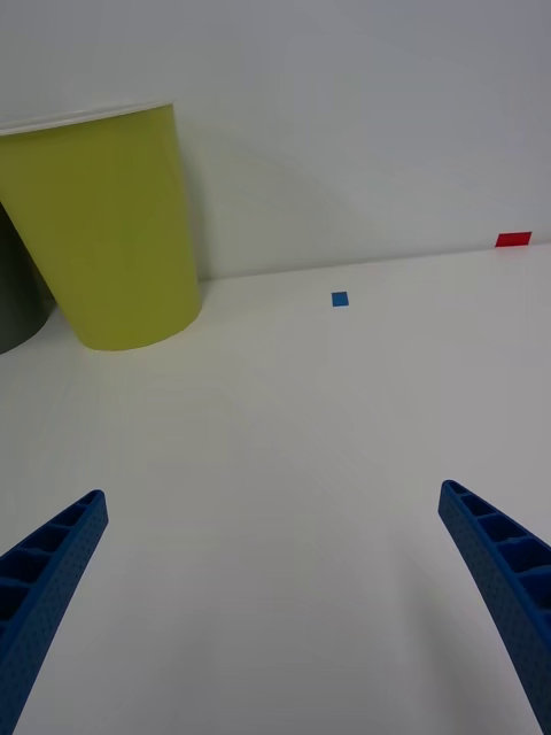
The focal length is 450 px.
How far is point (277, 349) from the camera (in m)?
0.47
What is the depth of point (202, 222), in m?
0.60
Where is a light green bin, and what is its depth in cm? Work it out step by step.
Pixel: (108, 231)
Edges: (81, 122), (120, 349)
Apparent span = √((120 − 81)² + (349 − 122)²) = 230 px
Actual span ≈ 22.9 cm
Depth = focal length × actual span / apparent span = 450 × 22.9 / 230 = 44.8 cm
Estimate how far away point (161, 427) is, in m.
0.39
